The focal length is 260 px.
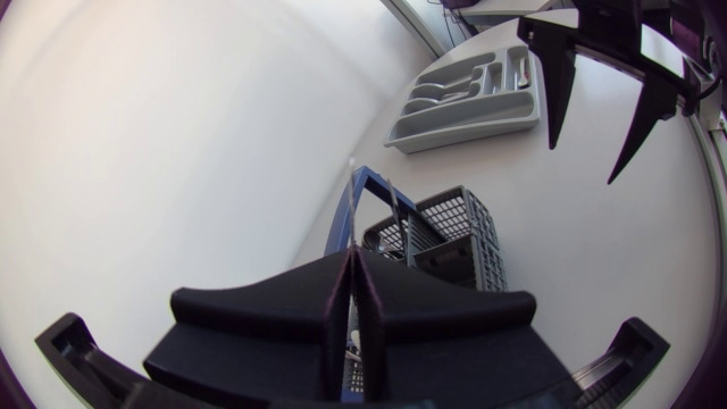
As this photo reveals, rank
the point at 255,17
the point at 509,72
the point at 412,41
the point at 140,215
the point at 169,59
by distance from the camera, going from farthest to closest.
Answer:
the point at 412,41, the point at 255,17, the point at 169,59, the point at 140,215, the point at 509,72

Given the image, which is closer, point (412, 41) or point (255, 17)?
point (255, 17)

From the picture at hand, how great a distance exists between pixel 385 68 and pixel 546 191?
87.7cm

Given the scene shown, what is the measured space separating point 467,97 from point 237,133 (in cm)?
58.8

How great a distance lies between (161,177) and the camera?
20.31 inches

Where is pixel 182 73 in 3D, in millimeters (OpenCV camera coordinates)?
(-469, -309, 547)

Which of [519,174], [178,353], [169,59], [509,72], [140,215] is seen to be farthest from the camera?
[169,59]

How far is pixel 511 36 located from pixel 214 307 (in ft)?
2.748

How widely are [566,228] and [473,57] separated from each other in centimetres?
49.0

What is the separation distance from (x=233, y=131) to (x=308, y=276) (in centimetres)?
67.2

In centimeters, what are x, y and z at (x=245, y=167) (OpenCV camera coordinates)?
(-28.9, -4.8, 65.5)

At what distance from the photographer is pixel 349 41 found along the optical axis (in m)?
0.894

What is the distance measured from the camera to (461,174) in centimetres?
43.3

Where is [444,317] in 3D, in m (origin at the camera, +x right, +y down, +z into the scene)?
(0.015, 0.022, 0.037)

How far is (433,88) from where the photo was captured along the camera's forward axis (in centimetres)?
62.4

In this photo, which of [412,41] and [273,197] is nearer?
[273,197]

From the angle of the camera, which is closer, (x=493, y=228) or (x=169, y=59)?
(x=493, y=228)

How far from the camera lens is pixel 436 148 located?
20.90 inches

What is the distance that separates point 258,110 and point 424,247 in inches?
23.69

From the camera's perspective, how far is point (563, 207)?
0.819 ft

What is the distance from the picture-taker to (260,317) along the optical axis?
0.123 ft

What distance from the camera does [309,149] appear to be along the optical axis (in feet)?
2.524

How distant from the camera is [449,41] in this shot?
1192mm
